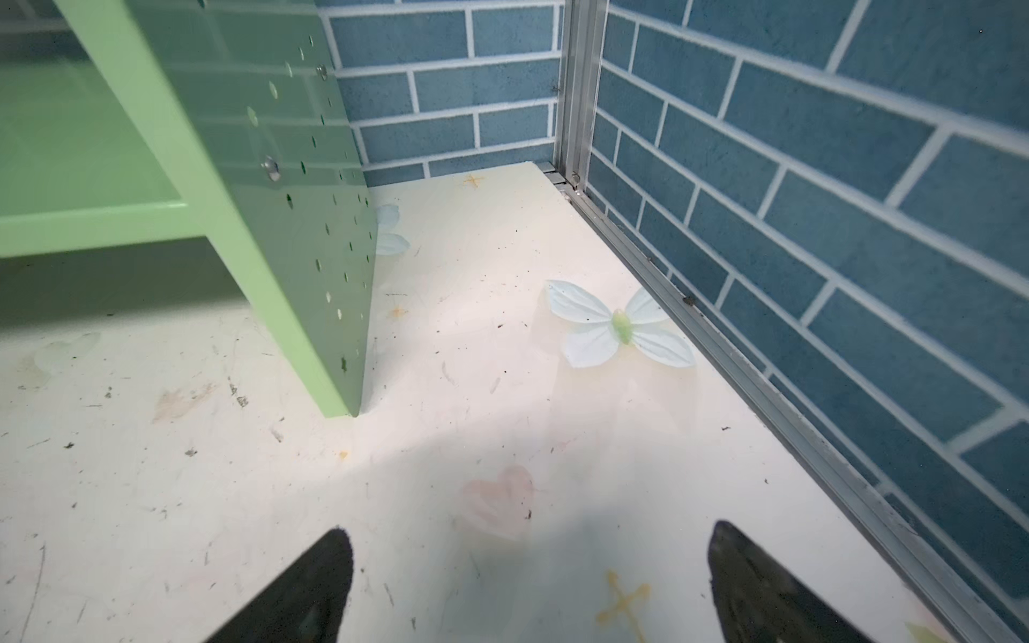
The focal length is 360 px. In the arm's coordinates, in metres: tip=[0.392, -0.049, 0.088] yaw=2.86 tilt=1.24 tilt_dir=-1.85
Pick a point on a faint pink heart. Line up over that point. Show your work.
Faint pink heart: at (494, 503)
Where the gripper would land: (520, 609)
Error right in the picture ≈ -0.013 m
Error up in the picture ≈ 0.040 m
Picture right, in the arm's axes = (cos(yaw), sin(yaw)) = (cos(2.86), sin(2.86)) = (-0.961, 0.278)
Picture up, in the arm's axes = (-sin(yaw), cos(yaw)) = (-0.278, -0.961)
Move = error right × picture right + error up × picture up = -0.013 × (-0.961, 0.278) + 0.040 × (-0.278, -0.961) = (0.001, -0.042) m
Goal = tip + move = (0.392, -0.049) + (0.001, -0.042) = (0.393, -0.091) m
Length of the move = √(0.001² + (-0.042)²) = 0.042 m
Already lined up (within 0.02 m)? 0.042 ≥ 0.02, so no
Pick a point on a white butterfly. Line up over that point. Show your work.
White butterfly: at (627, 327)
Where the gripper would land: (520, 609)
Error right in the picture ≈ 0.077 m
Error up in the picture ≈ 0.155 m
Picture right, in the arm's axes = (cos(yaw), sin(yaw)) = (cos(2.86), sin(2.86)) = (-0.961, 0.278)
Picture up, in the arm's axes = (-sin(yaw), cos(yaw)) = (-0.278, -0.961)
Move = error right × picture right + error up × picture up = 0.077 × (-0.961, 0.278) + 0.155 × (-0.278, -0.961) = (-0.117, -0.128) m
Goal = tip + move = (0.392, -0.049) + (-0.117, -0.128) = (0.275, -0.177) m
Length of the move = √((-0.117)² + (-0.128)²) = 0.173 m
Already lined up (within 0.02 m)? 0.173 ≥ 0.02, so no
